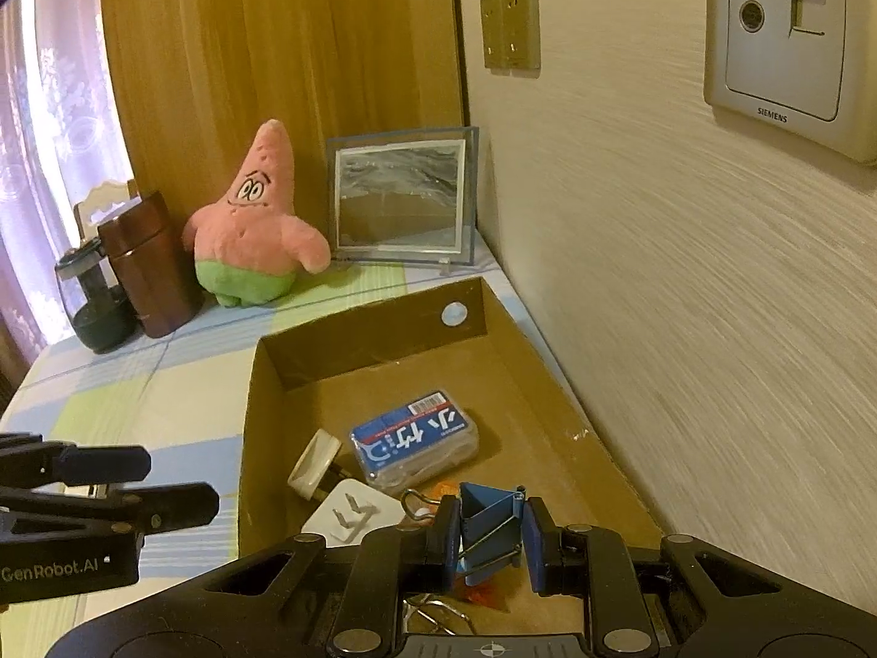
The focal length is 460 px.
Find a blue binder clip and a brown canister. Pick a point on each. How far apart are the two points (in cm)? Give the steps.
Blue binder clip: at (491, 511), depth ≈ 13.9 cm
Brown canister: at (141, 242), depth ≈ 45.6 cm
Difference across the image ≈ 51.9 cm
Depth difference = 45.6 − 13.9 = 31.7 cm
Distance = √(difference across the image² + depth difference²) = √(51.9² + 31.7²) = 60.8 cm
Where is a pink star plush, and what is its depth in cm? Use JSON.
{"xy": [247, 239], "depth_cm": 47.8}
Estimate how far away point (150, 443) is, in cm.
37.8
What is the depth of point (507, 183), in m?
0.463
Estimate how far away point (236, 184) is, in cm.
49.3
